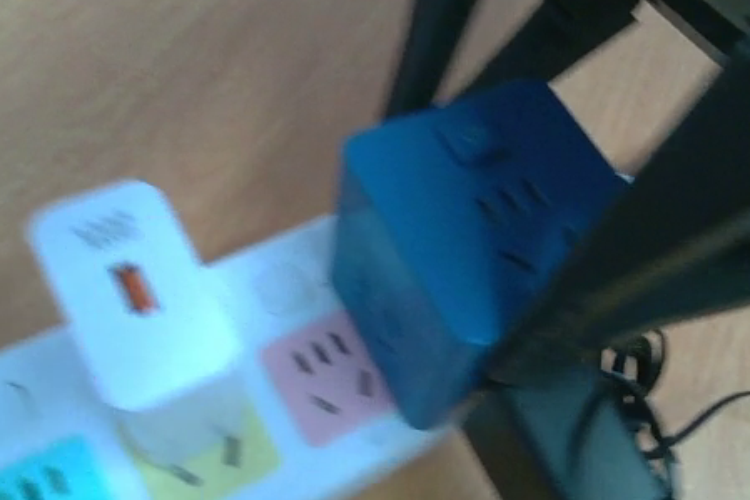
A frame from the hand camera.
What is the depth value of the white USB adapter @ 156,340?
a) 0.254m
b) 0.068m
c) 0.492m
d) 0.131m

d) 0.131m

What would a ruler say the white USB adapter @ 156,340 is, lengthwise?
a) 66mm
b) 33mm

a) 66mm

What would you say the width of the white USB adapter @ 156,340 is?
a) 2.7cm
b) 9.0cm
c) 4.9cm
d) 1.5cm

a) 2.7cm

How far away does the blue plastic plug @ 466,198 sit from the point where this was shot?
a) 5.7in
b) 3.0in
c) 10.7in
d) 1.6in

a) 5.7in

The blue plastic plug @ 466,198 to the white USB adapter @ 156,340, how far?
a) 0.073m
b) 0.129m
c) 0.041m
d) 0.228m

a) 0.073m

